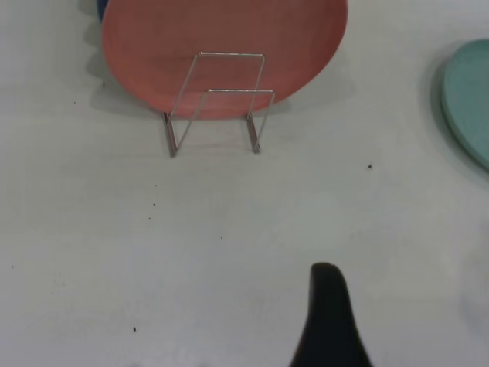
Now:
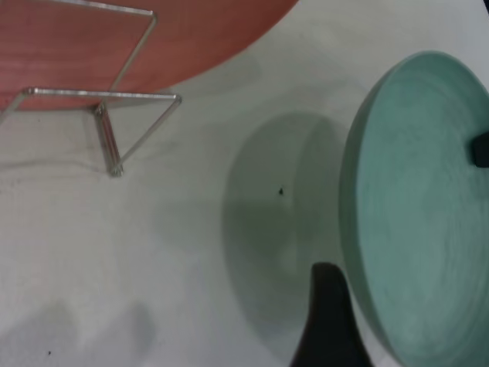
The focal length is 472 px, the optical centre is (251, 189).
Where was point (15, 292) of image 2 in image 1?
[206, 206]
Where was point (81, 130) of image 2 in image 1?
[239, 129]
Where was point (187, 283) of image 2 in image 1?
[299, 214]
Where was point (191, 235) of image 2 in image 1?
[302, 187]
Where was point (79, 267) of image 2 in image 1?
[237, 198]
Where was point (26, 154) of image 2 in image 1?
[211, 140]
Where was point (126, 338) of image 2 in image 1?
[262, 238]
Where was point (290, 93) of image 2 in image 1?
[378, 102]
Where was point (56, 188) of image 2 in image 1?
[226, 157]
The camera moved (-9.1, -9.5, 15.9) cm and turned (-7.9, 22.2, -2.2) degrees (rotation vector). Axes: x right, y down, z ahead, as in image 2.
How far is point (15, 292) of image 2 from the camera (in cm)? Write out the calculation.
Same point in image 1: (206, 206)
Lens distortion: small
Without the rotation = (206, 206) rotated by (7.9, -22.2, 2.2) degrees = (3, 132)
Parallax in y = 132 - 292 = -160 px
Pixels from centre = 132 - 189 = -57 px
Depth = (focal length * move down - pixels from centre * move ahead) / parallax = (472 * (-9.5) - (-57) * 15.9) / (-160) = (-4484 - (-906.3)) / (-160) = -3577.7 / (-160) = 22.4 cm
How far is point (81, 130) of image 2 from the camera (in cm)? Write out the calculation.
Same point in image 1: (239, 129)
Lens distortion: small
Without the rotation = (239, 129) rotated by (7.9, -22.2, 2.2) degrees = (45, 47)
Parallax in y = 47 - 130 = -83 px
Pixels from centre = 47 - 189 = -142 px
Depth = (focal length * move down - pixels from centre * move ahead) / parallax = (472 * (-9.5) - (-142) * 15.9) / (-83) = (-4484 - (-2257.8)) / (-83) = -2226.2 / (-83) = 26.8 cm
